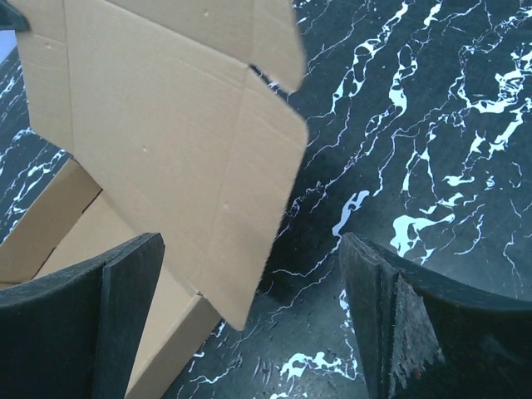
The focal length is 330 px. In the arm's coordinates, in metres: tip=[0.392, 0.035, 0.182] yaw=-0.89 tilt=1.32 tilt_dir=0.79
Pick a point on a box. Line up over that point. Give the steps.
Box: at (187, 150)
Going straight down, the gripper lands at: (322, 291)
Offset right in the image ≈ -0.058 m
Offset up in the image ≈ 0.078 m
Image right, in the arm's axes = (cos(yaw), sin(yaw)) = (cos(-0.89), sin(-0.89)) = (0.629, -0.777)
Image up, in the arm's axes = (-sin(yaw), cos(yaw)) = (0.777, 0.629)
Move = offset right × image right + offset up × image up = -0.058 × (0.629, -0.777) + 0.078 × (0.777, 0.629) = (0.024, 0.094) m
Target = tip + move = (0.392, 0.035) + (0.024, 0.094) = (0.416, 0.129) m
Distance to move = √(0.024² + 0.094²) = 0.097 m
Lined up before the move (within 0.02 m)? 0.097 ≥ 0.02, so no
